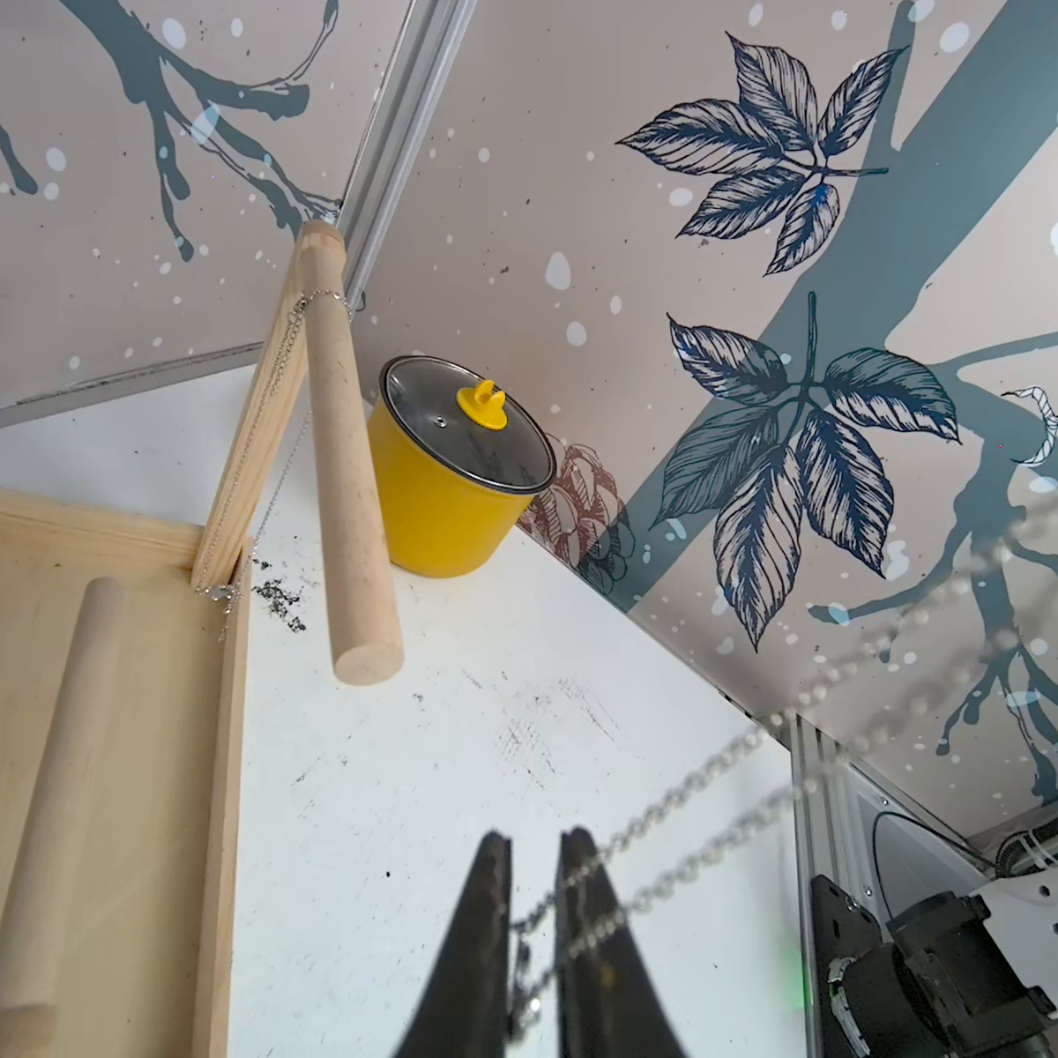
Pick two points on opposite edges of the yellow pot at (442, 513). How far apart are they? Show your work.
Actual size ~ 18.0 cm
Opposite edges: (448, 362), (483, 565)
Apparent size = sqrt((483 - 448)**2 + (565 - 362)**2) = 206 px
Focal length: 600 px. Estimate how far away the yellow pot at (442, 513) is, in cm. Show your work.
Depth = focal length * actual size / apparent size = 600 * 18.0 / 206 = 52.4 cm
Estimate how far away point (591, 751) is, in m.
0.509
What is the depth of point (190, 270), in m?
0.540
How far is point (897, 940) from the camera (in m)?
0.410
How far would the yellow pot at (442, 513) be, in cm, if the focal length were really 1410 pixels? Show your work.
Depth = focal length * actual size / apparent size = 1410 * 18.0 / 206 = 123.2 cm
